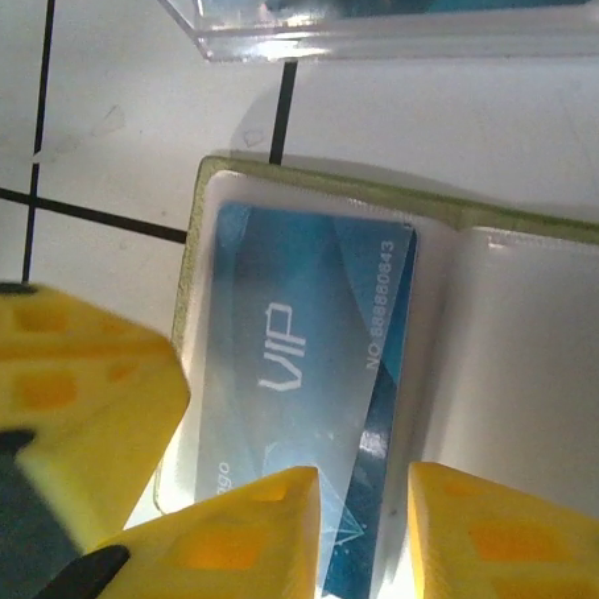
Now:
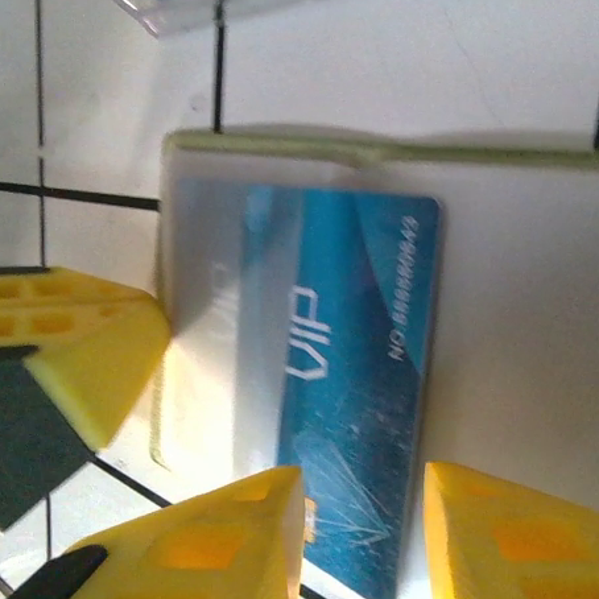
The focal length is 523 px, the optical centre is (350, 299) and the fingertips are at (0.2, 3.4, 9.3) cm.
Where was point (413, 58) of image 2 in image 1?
[517, 131]
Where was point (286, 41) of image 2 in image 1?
[371, 90]
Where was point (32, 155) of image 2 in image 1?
[24, 158]
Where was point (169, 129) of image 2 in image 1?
[212, 152]
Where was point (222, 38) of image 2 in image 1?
[291, 74]
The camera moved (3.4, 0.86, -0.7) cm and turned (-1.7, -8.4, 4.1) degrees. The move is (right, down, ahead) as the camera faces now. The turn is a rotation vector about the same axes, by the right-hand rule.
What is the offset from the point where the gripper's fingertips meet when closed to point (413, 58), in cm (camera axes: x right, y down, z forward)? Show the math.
In image 1: (517, 131)
Lens distortion: small
Without the rotation = (517, 131) rotated by (1.7, 8.4, -4.1) degrees = (594, 88)
Shift in x = 594 − 413 = 181 px
Pixels from centre = 594 − 350 = 244 px
Depth = (focal length × move right − pixels from centre × move ahead) ÷ shift = (523 × 3.4 − 244 × (-0.7)) ÷ 181 = (1778.2 − (-170.8)) ÷ 181 = 1949 ÷ 181 = 10.8 cm
Right of the camera = (x − centre x) × depth ÷ focal length = (413 − 350) × 10.8 ÷ 523 = 1.3 cm
Down from the camera = (y − centre y) × depth ÷ focal length = (58 − 299) × 10.8 ÷ 523 = -5.0 cm
Offset = (right, down, depth) − fingertips = (1.3, -5.0, 10.8) − (0.2, 3.4, 9.3) = (1.1, -8.4, 1.5) cm
Between the fingers? no
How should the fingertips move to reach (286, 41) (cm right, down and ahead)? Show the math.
In image 1: (371, 90)
Lens distortion: small
Without the rotation = (371, 90) rotated by (1.7, 8.4, -4.1) degrees = (433, 65)
Shift in x = 433 − 286 = 147 px
Pixels from centre = 433 − 350 = 83 px
Depth = (focal length × move right − pixels from centre × move ahead) ÷ shift = (523 × 3.4 − 83 × (-0.7)) ÷ 147 = (1778.2 − (-58.1)) ÷ 147 = 1836.3 ÷ 147 = 12.5 cm
Right of the camera = (x − centre x) × depth ÷ focal length = (286 − 350) × 12.5 ÷ 523 = -1.5 cm
Down from the camera = (y − centre y) × depth ÷ focal length = (41 − 299) × 12.5 ÷ 523 = -6.2 cm
Offset = (right, down, depth) − fingertips = (-1.5, -6.2, 12.5) − (0.2, 3.4, 9.3) = (-1.7, -9.6, 3.2) cm
Between the fingers? no
